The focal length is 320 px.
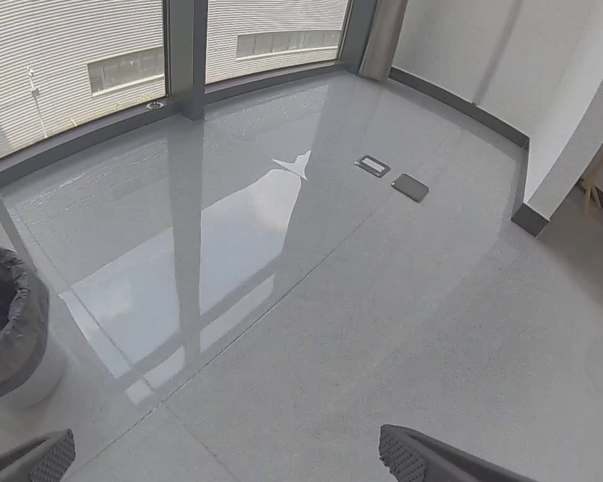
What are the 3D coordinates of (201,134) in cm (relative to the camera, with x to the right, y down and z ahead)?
(-37.9, -42.9, 120.5)

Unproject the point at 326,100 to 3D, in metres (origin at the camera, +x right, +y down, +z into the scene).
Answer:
(0.155, -0.767, 1.743)

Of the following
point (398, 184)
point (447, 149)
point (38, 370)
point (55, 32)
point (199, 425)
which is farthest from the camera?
point (447, 149)

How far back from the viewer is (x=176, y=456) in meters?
0.44

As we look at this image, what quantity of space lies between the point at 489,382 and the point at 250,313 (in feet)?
2.00

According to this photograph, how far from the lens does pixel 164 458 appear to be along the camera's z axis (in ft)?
1.43

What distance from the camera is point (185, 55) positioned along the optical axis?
43.27 inches

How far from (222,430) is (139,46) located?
1.30 m

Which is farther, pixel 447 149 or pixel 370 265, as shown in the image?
pixel 447 149

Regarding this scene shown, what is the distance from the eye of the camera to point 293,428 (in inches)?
21.17

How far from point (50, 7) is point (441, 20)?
7.674 feet

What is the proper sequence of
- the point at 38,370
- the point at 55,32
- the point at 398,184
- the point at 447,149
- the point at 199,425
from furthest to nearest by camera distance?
the point at 447,149
the point at 398,184
the point at 55,32
the point at 199,425
the point at 38,370

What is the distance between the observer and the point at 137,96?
1.15 metres

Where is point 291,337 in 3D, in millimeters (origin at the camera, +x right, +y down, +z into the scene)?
(-16, 205, 674)

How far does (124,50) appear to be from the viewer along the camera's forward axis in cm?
98.5

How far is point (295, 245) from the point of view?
2.872ft

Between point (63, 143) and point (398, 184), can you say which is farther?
point (398, 184)

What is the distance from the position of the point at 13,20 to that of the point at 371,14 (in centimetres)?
211.0

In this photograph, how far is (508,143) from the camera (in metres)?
2.12

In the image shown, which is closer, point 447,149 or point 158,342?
point 158,342

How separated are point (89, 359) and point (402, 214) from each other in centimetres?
101.2

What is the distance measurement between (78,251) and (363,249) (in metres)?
0.77

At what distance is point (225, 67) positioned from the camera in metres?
1.45
